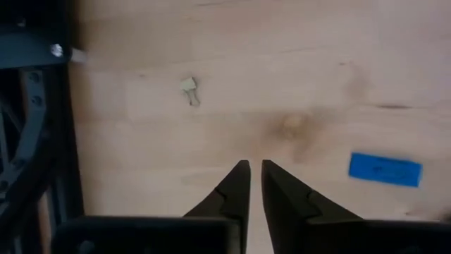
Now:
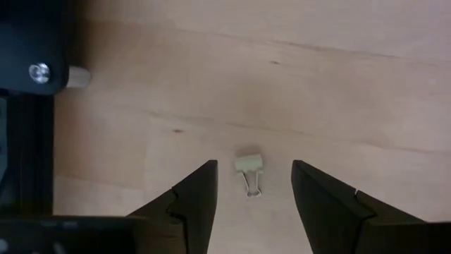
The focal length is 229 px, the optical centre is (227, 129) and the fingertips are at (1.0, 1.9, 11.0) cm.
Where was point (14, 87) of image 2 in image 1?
[44, 61]
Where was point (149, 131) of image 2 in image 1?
[125, 81]
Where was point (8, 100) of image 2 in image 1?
[42, 71]
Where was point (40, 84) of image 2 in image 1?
[58, 57]
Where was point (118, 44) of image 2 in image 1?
[99, 32]
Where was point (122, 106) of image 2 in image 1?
[107, 70]
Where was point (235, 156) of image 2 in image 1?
[180, 81]
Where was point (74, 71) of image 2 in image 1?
[75, 50]
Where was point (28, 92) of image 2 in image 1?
[52, 63]
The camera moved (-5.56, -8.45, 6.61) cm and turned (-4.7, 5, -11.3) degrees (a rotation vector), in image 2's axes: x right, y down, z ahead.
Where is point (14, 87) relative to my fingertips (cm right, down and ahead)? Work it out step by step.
Same point in image 1: (44, 61)
Lens distortion: small
Without the rotation = (44, 61) rotated by (4.7, -5, 11.3) degrees = (22, -7)
Shift in y = -7 - 87 = -94 px
Pixels from centre = -7 - 129 = -136 px
Depth = (focal length * move down - pixels from centre * move ahead) / shift = (229 * (-8.45) - (-136) * 6.61) / (-94) = (-1935.05 - (-898.96)) / (-94) = -1036.09 / (-94) = 11.0 cm
Right of the camera: about -10.4 cm
Down from the camera: about -2.1 cm
From the fingertips = (right, down, depth) - fingertips = (-10.4, -2.1, 11.0) - (1.0, 1.9, 11.0) = (-11.4, -4.0, 0.0) cm
Would closing now pinch that exact spot? no
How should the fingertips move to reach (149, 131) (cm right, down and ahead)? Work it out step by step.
Same point in image 1: (125, 81)
Lens distortion: small
Without the rotation = (125, 81) rotated by (4.7, -5, 11.3) degrees = (112, 36)
Shift in y = 36 - 131 = -95 px
Pixels from centre = 36 - 129 = -93 px
Depth = (focal length * move down - pixels from centre * move ahead) / shift = (229 * (-8.45) - (-93) * 6.61) / (-95) = (-1935.05 - (-614.73)) / (-95) = -1320.32 / (-95) = 13.9 cm
Right of the camera = (x - centre x) * depth / focal length = (149 - 227) * 13.9 / 229 = -4.7 cm
Down from the camera = (y - centre y) * depth / focal length = (131 - 129) * 13.9 / 229 = 0.1 cm
From the fingertips = (right, down, depth) - fingertips = (-4.7, 0.1, 13.9) - (1.0, 1.9, 11.0) = (-5.7, -1.8, 2.9) cm
Would closing now pinch that exact spot? no
